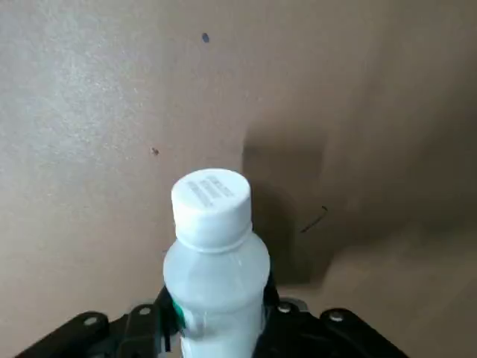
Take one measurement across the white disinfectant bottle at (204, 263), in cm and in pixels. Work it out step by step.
Real size ≈ 4.1 cm
Edges: (164, 263), (269, 263)
Apparent size = 269 − 164 = 105 px
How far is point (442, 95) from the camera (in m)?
0.108
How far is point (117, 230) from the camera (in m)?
0.168
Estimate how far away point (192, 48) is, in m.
0.110
